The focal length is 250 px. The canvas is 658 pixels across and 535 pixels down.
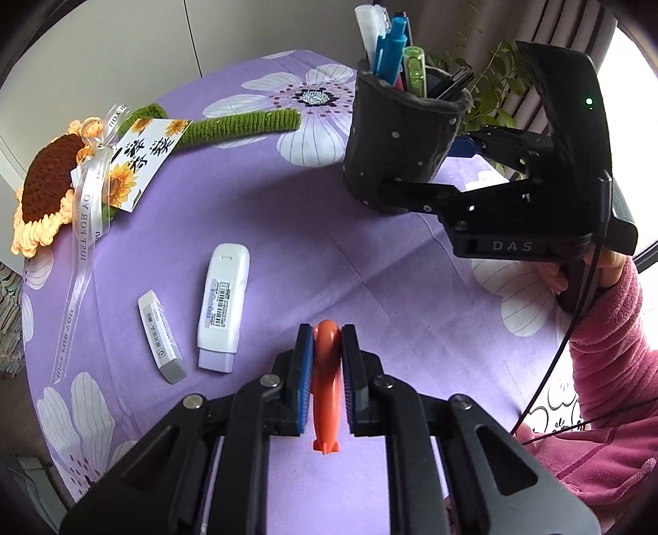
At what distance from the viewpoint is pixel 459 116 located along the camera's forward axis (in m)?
0.10

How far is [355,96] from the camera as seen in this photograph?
0.12 m

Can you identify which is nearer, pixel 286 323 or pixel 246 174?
pixel 286 323

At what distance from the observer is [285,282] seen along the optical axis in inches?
6.18

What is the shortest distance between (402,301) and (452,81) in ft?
0.47

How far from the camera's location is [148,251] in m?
0.16

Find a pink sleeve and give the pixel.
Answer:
(608, 341)

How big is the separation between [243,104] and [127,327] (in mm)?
265

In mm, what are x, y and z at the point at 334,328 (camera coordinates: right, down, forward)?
(2, 29, 120)

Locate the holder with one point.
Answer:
(395, 136)

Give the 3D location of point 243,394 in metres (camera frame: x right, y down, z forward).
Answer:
(-0.028, 0.040, 0.070)

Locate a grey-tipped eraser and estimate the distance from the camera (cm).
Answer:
[160, 336], 12.8 cm

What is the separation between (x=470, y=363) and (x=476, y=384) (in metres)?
0.02

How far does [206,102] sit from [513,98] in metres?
0.65

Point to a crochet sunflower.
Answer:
[53, 194]

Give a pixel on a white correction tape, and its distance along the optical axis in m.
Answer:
[224,305], 0.133 m

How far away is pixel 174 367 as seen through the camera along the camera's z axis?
123 millimetres

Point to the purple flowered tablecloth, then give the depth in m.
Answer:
(313, 247), 0.168 m

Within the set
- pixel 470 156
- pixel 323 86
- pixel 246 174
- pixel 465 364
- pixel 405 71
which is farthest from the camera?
pixel 323 86

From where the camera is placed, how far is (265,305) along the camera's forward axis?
15.0 cm

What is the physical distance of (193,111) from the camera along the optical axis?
24.3 centimetres

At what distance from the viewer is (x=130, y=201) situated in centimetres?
15.6

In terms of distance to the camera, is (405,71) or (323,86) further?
(323,86)
